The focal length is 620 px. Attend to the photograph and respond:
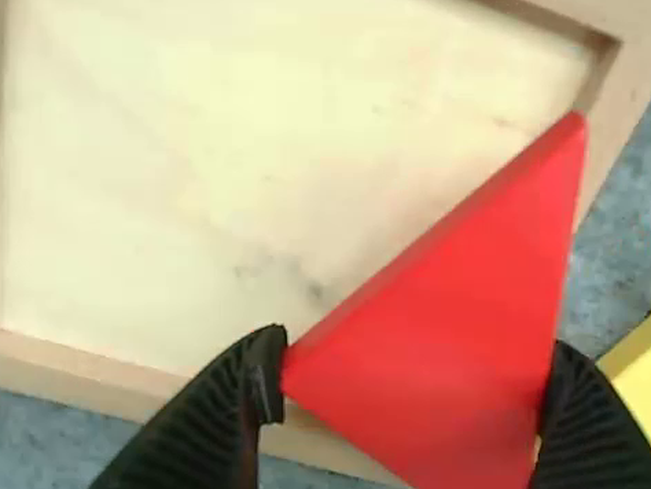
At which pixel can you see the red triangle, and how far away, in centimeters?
(460, 359), 10.7 centimeters

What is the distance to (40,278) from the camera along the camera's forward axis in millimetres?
142

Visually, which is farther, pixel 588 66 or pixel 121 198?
pixel 121 198

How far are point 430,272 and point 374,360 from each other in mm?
19

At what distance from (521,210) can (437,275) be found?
1.7cm

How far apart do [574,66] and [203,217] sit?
78 millimetres

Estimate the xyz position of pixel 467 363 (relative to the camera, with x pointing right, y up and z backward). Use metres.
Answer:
(0.025, -0.021, -0.107)

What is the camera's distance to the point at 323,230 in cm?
13.0

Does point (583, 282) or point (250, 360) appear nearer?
point (250, 360)

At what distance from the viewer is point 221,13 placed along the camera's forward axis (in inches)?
4.40

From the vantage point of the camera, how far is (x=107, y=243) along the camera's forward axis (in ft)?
0.45

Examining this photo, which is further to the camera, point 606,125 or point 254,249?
point 254,249

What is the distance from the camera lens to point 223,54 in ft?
0.38

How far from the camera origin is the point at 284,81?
116 millimetres

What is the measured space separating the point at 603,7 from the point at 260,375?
8.3 centimetres

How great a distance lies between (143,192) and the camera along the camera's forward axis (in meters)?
0.13

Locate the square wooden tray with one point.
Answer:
(639,28)

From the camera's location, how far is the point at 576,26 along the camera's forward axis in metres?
0.10

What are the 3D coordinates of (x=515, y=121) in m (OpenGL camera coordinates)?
(0.036, 0.024, -0.115)
